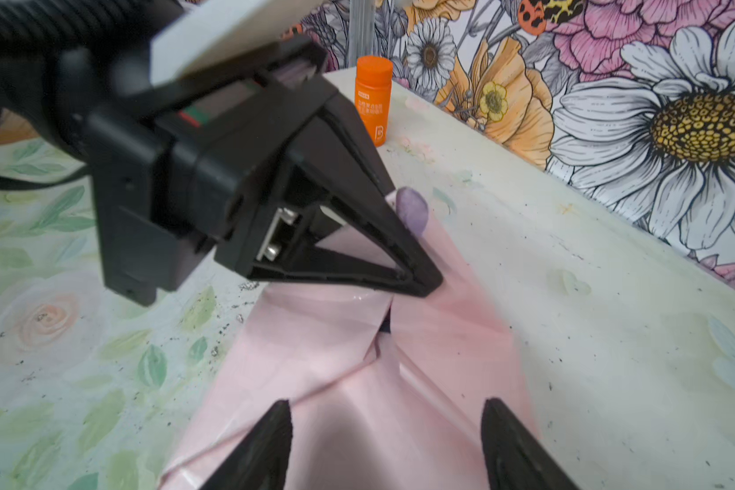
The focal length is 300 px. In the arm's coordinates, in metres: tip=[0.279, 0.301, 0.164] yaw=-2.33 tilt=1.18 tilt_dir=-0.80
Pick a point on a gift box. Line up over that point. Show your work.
Gift box: at (385, 328)
Spot straight below the gripper: (361, 475)
Error right in the image ≈ 0.003 m
Error up in the image ≈ 0.039 m
Image right, in the arm's axes = (cos(yaw), sin(yaw)) = (cos(-2.33), sin(-2.33)) = (-0.688, -0.725)
Image up, in the arm's axes = (-sin(yaw), cos(yaw)) = (0.725, -0.688)
Move = error right × image right + error up × image up = 0.003 × (-0.688, -0.725) + 0.039 × (0.725, -0.688) = (0.026, -0.029) m
New position = tip + move = (0.279, 0.301) + (0.026, -0.029) = (0.305, 0.272) m
Distance to move = √(0.026² + (-0.029)²) = 0.039 m
Lined up already (within 0.02 m)? 0.039 ≥ 0.02, so no
